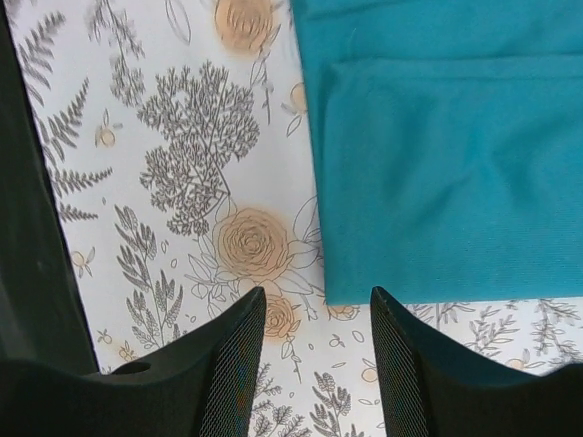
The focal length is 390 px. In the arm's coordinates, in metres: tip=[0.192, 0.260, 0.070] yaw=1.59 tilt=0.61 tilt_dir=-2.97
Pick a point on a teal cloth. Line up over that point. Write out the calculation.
Teal cloth: pixel (476, 124)
Where the gripper would land: (328, 255)
Offset right in the picture ≈ 0.065 m
Offset up in the picture ≈ 0.063 m
Picture right, in the arm's axes = (cos(yaw), sin(yaw)) = (cos(1.59), sin(1.59)) = (-0.019, 1.000)
Picture up, in the arm's axes = (-sin(yaw), cos(yaw)) = (-1.000, -0.019)
Move = offset right · picture right + offset up · picture up = 0.065 · (-0.019, 1.000) + 0.063 · (-1.000, -0.019) = (-0.064, 0.064) m
Target = tip + move = (0.192, 0.260) + (-0.064, 0.064) = (0.128, 0.324) m
Length of the move = √((-0.064)² + 0.064²) = 0.091 m
Lined up to begin with (within 0.02 m)? 0.091 ≥ 0.02, so no
